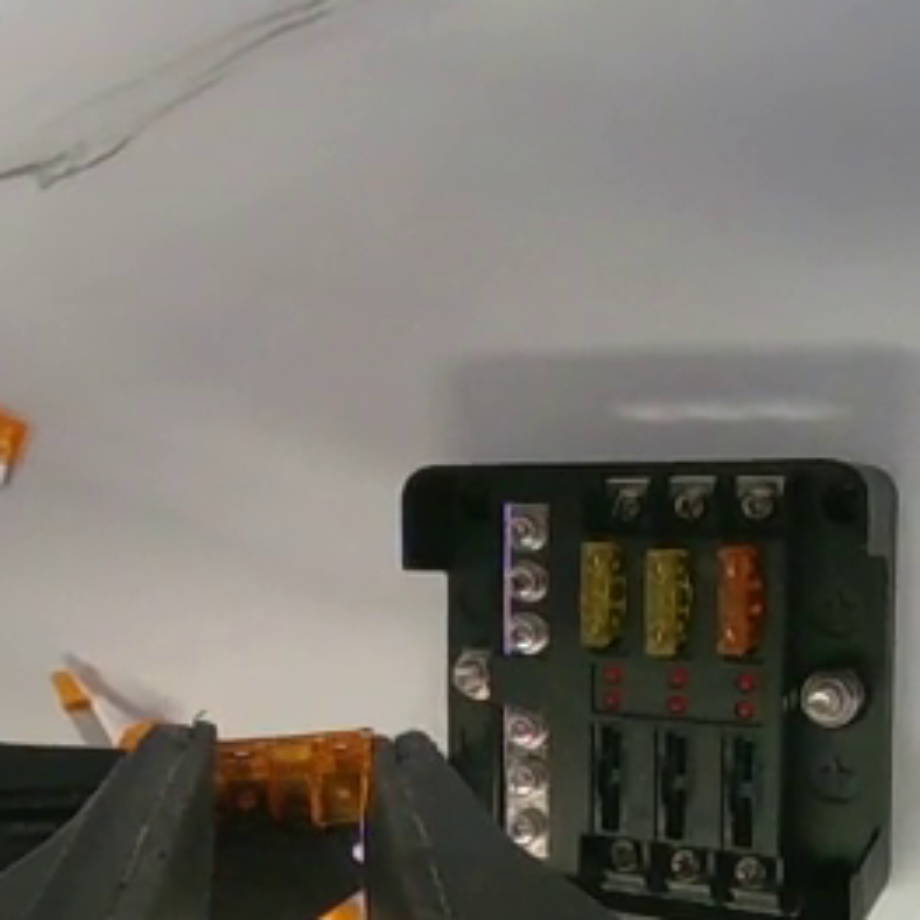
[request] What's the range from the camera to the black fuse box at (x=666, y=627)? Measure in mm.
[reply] About 246 mm from the camera.
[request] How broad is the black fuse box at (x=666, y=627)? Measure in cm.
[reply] About 9 cm across.
